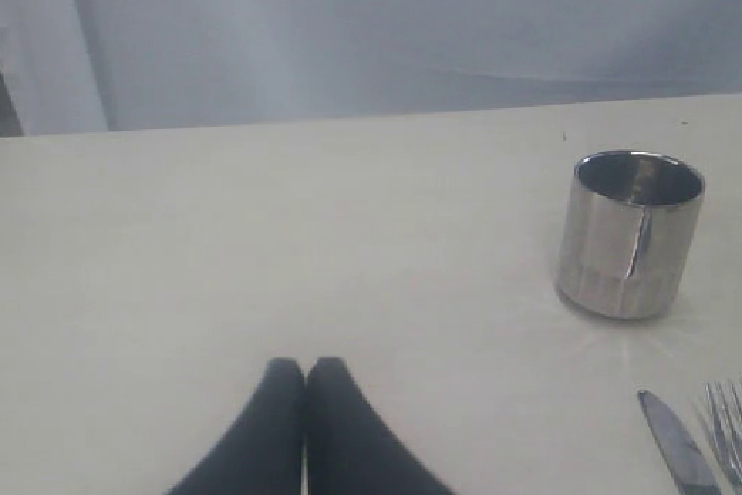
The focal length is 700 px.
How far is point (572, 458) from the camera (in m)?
0.33
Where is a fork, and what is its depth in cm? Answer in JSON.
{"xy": [737, 427], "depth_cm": 33.7}
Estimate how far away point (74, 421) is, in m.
0.37
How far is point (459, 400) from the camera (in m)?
0.36
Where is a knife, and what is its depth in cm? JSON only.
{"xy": [692, 477], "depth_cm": 31.4}
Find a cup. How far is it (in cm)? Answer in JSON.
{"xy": [617, 204], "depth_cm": 37.1}
